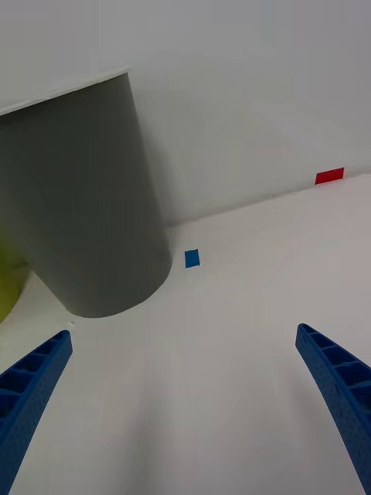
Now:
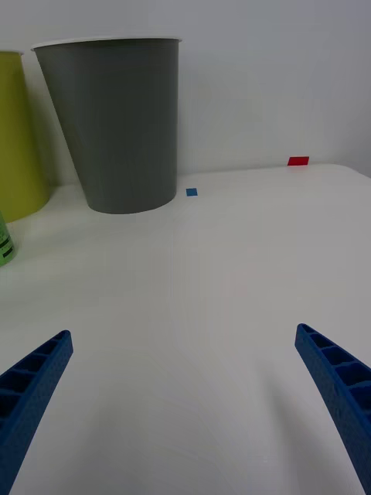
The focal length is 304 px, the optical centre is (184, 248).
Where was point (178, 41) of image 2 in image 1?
[125, 75]
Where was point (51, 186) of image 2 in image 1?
[28, 264]
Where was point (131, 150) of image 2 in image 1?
[92, 242]
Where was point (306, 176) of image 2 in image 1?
[345, 202]
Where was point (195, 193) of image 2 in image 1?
[196, 259]
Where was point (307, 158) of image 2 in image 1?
[341, 169]
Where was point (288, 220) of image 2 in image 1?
[335, 305]
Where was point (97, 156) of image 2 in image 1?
[48, 257]
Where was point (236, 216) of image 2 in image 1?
[255, 306]
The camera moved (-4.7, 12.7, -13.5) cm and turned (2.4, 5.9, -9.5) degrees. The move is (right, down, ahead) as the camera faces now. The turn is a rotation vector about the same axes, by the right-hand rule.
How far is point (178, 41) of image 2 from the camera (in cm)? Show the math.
Match in image 1: (125, 75)
Lens distortion: small
Corrected for the turn = (125, 75) rotated by (-2.4, -5.9, 9.5) degrees = (122, 78)
Disparity in x = 122 - 178 = -56 px
Pixels from centre = 122 - 184 = -62 px
Depth = (focal length · move right - pixels from centre · move ahead) / disparity = (304 · (-4.7) - (-62) · (-13.5)) / (-56) = (-1428.8 - 837) / (-56) = -2265.8 / (-56) = 40.5 cm
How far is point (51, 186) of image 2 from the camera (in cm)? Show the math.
Match in image 1: (28, 264)
Lens distortion: small
Corrected for the turn = (28, 264) rotated by (-2.4, -5.9, 9.5) degrees = (-16, 248)
Disparity in x = -16 - 51 = -67 px
Pixels from centre = -16 - 184 = -200 px
Depth = (focal length · move right - pixels from centre · move ahead) / disparity = (304 · (-4.7) - (-200) · (-13.5)) / (-67) = (-1428.8 - 2700) / (-67) = -4128.8 / (-67) = 61.6 cm
